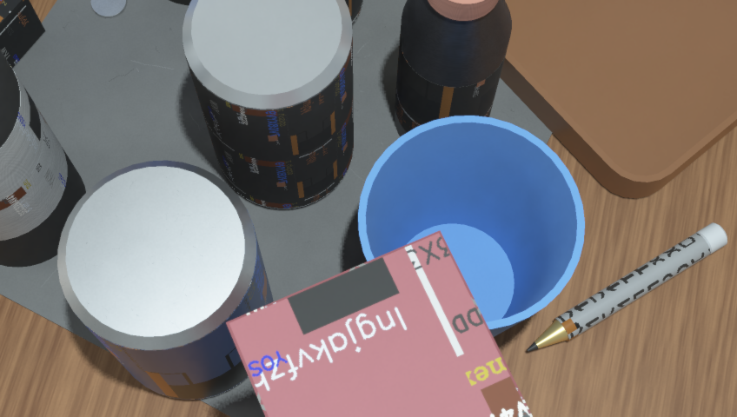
- Depth reading at the cup at x=480, y=210 (meters)? Reply in plain English.
- Somewhere near 0.525m.
- Verify: the marker at x=633, y=286 has smaller depth from the camera than the can at x=164, y=274.
- No.
- How far back from the lens is point x=409, y=181 (meters)? Reply in plain English.
- It's roughly 0.490m from the lens.
- Give the depth of point x=202, y=29 relative to the camera. (Unit: meters) Reply in plain English.
- Around 0.442m.
- Can you tell how far point x=109, y=214 is from the camera (meters)? Reply in plain English.
- Approximately 0.429m.
